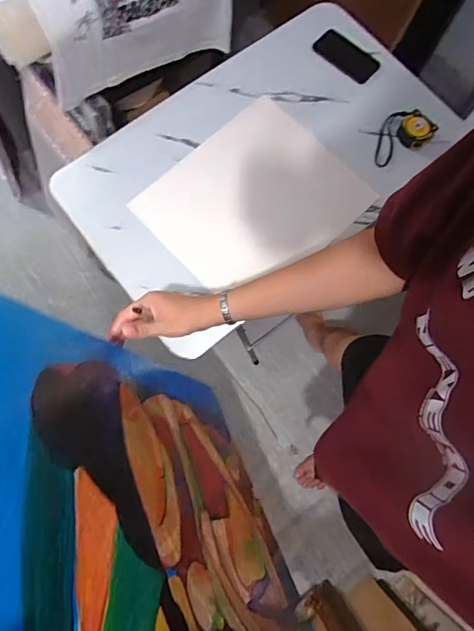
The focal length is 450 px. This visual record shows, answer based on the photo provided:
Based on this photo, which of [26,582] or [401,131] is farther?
[401,131]

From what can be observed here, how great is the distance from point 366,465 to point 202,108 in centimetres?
78.5

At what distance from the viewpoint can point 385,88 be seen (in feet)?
3.23

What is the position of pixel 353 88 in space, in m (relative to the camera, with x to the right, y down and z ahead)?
(0.257, -0.501, 0.983)

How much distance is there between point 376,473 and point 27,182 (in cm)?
153.0

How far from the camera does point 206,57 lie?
123.3 cm

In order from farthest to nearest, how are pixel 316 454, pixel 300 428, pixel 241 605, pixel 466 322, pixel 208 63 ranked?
pixel 300 428
pixel 208 63
pixel 316 454
pixel 241 605
pixel 466 322

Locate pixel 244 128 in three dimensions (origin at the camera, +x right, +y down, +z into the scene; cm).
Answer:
(1.7, -40.2, 95.6)

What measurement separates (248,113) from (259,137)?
0.185 feet

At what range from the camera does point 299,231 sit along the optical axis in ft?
2.96

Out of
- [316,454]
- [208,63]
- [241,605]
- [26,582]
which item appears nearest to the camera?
[26,582]

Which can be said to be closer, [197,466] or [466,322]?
[466,322]

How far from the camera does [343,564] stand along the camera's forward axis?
4.258 ft

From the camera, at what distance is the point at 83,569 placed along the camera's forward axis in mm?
324

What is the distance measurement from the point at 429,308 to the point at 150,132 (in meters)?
0.73

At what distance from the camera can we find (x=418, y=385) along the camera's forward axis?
45.8cm

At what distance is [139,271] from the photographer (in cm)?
87.8

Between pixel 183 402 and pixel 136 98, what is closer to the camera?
pixel 183 402

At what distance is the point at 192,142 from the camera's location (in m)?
0.95

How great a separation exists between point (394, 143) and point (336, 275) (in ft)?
1.86

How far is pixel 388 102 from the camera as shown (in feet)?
3.17

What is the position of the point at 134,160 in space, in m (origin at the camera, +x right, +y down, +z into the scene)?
(-0.213, -0.323, 0.925)

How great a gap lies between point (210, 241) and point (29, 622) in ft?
2.37
